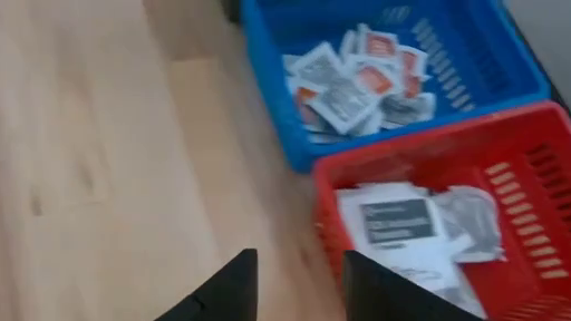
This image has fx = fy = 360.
If this image were projected onto a see-through screen, is the blue bin at (x=490, y=79) on the right or left for viewers on the projector's side? Answer in JSON. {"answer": "right"}
If every pixel's x were replaced by width minus x, which side would the blue bin at (x=490, y=79) land on, left or right? Answer in JSON. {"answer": "left"}
